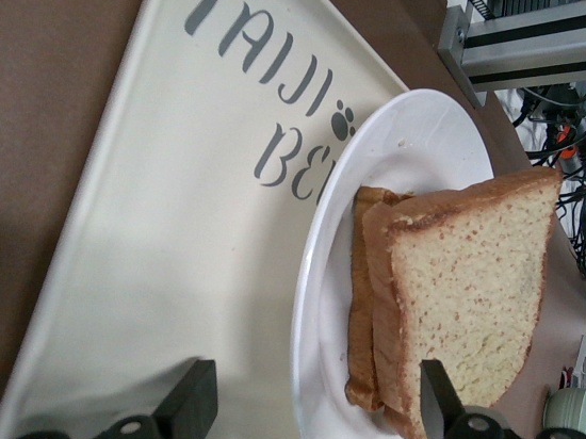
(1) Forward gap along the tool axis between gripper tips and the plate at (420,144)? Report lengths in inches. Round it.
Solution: 3 in
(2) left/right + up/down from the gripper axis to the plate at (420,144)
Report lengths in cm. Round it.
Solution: Right by 5 cm, then up by 10 cm
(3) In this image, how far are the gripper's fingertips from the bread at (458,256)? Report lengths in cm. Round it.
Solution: 8 cm
